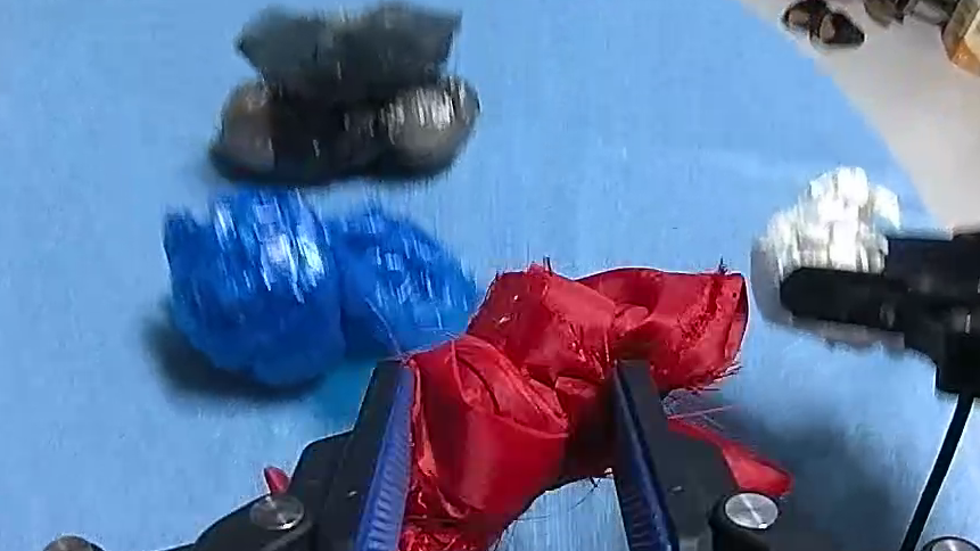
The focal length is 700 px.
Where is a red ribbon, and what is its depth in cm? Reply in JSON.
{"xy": [513, 409], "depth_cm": 11.6}
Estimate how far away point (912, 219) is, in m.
0.393
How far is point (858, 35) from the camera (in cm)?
199.4
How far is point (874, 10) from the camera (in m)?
2.264
